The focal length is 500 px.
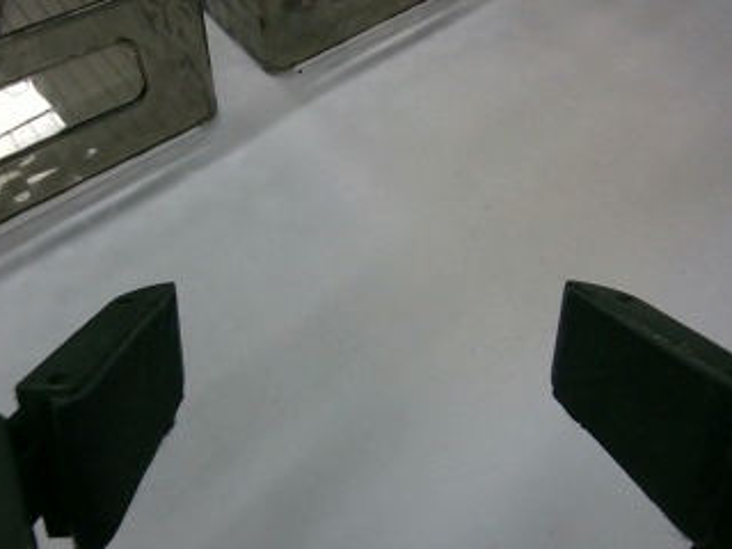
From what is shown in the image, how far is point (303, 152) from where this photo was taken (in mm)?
241

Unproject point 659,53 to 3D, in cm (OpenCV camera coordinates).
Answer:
(17.3, -13.1, 30.5)

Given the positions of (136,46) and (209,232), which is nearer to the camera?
(136,46)

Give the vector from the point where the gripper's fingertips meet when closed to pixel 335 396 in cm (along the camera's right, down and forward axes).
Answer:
(-1.4, 4.0, 7.6)

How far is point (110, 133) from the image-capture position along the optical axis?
0.204 m

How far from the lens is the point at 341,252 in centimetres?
21.8

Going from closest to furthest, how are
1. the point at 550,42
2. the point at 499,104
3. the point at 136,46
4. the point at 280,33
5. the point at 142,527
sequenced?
the point at 142,527
the point at 136,46
the point at 280,33
the point at 499,104
the point at 550,42

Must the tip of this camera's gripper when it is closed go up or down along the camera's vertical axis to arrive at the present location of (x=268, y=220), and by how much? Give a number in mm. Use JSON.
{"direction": "up", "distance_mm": 31}

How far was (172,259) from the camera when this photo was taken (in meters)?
0.206

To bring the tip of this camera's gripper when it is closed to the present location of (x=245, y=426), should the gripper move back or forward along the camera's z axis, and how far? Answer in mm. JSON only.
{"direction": "forward", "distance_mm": 66}

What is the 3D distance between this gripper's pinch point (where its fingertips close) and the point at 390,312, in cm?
9.6

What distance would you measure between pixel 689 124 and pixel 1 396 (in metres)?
0.351

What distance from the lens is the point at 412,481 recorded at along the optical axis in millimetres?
179

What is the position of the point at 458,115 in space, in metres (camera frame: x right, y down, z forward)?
(0.048, -0.083, 0.264)

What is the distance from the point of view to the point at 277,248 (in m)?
0.215

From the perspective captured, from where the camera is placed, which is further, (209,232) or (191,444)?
(209,232)

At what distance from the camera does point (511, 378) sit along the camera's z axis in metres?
0.202

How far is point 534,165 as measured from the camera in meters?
0.254

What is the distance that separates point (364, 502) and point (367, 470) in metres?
0.011

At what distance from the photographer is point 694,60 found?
30.5 centimetres

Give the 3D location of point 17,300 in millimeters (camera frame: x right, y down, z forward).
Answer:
(-141, 11, 189)

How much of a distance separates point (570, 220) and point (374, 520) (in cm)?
16.0

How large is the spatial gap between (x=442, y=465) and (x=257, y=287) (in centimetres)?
10.0

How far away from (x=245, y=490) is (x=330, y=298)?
0.080 metres

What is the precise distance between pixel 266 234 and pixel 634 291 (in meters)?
0.164

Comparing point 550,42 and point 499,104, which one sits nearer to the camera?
point 499,104

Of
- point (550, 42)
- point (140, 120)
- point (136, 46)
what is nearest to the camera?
point (136, 46)
